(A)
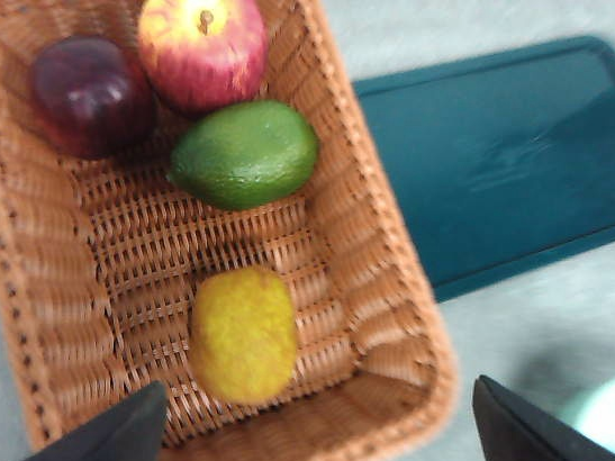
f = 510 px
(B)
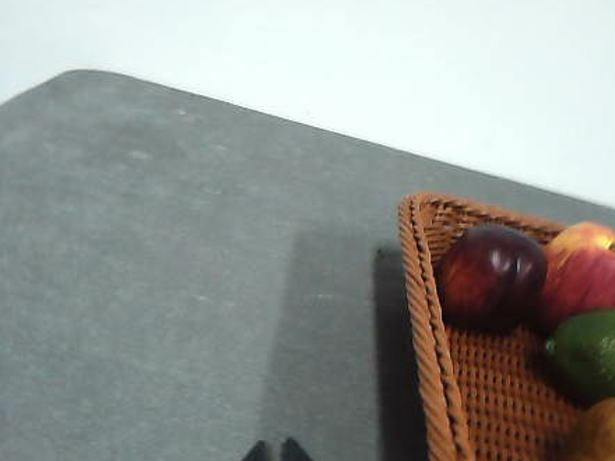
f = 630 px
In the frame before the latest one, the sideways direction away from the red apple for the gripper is right.
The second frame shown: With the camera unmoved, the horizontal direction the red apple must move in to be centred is left.
